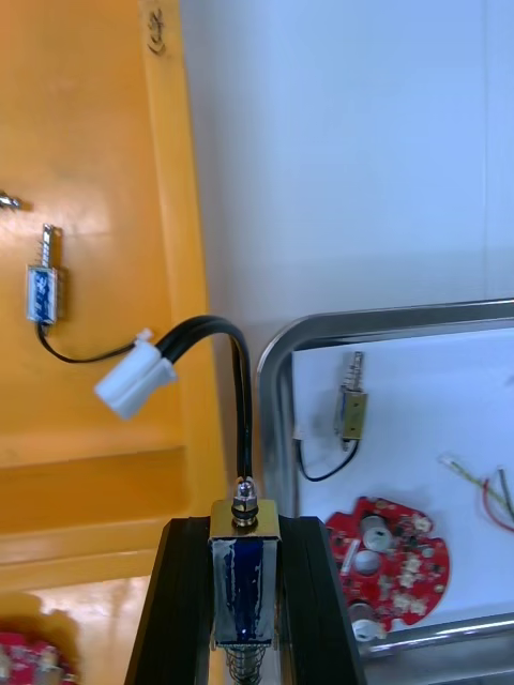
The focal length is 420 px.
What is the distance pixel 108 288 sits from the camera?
0.797ft

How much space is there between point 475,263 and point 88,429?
10.27 inches

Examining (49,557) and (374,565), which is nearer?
(49,557)

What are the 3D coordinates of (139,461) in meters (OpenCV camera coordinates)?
(-0.064, 0.078, 0.253)

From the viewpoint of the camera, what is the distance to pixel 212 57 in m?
0.231

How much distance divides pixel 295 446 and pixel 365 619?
0.123 meters

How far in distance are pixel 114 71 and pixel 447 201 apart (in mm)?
206

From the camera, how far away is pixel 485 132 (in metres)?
0.250

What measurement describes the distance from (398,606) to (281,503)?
11.9 centimetres

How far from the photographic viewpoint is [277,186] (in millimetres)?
244

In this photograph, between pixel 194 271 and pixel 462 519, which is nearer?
pixel 194 271

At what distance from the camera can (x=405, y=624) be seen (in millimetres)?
289

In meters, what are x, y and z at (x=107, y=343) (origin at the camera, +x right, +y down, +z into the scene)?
(-0.082, 0.006, 0.248)

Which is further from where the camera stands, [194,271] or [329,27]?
[329,27]

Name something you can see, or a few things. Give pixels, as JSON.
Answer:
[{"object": "white plug", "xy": [134, 385]}, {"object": "short black cable", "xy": [242, 407]}]

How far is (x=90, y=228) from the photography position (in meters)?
0.237

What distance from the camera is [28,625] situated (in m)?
0.270

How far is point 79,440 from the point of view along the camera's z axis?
25.6cm
